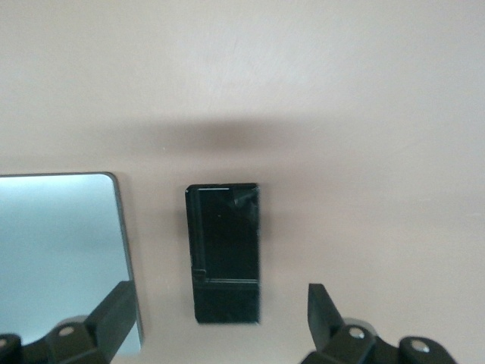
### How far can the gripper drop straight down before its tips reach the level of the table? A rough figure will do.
I'd estimate 0.14 metres.

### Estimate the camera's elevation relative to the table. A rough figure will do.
The camera is at 0.28 metres.

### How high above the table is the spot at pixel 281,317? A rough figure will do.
Its height is 0.00 metres.

